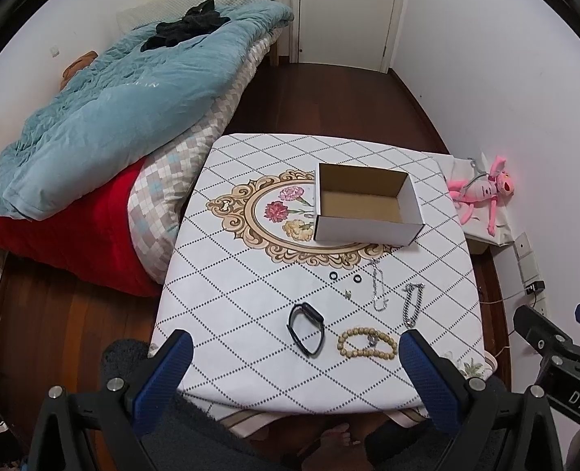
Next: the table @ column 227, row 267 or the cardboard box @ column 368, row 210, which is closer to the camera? the table
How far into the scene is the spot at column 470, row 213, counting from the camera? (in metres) 0.782 metres
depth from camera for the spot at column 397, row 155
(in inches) 21.6 inches
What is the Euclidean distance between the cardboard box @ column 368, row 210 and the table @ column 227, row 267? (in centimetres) 27.3 centimetres
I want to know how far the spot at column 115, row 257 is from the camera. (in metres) 0.485 metres
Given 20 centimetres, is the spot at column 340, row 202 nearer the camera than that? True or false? false
